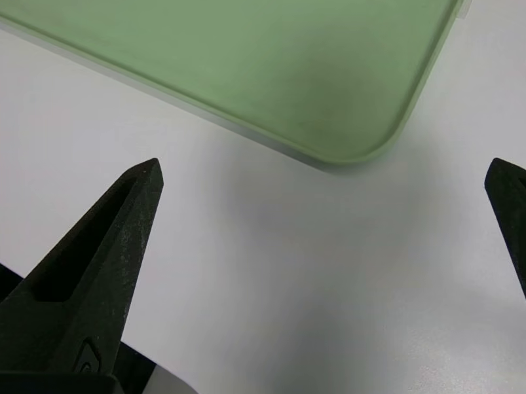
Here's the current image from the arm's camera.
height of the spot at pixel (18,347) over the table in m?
Its height is 0.179 m.
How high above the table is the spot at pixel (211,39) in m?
Its height is 0.000 m.
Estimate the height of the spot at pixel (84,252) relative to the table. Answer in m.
Its height is 0.160 m.
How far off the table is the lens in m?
The camera is at 0.236 m.
